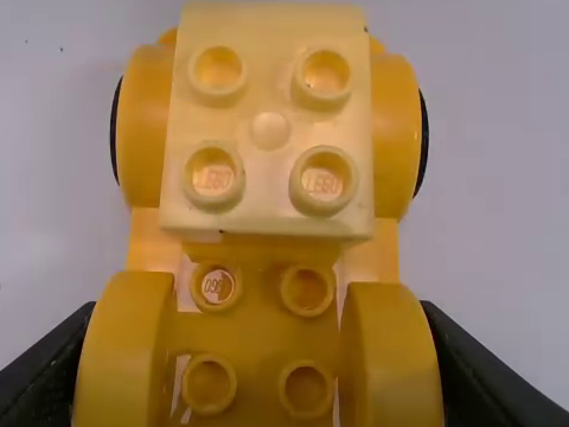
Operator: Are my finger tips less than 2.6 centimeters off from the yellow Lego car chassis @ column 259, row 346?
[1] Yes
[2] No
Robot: 1
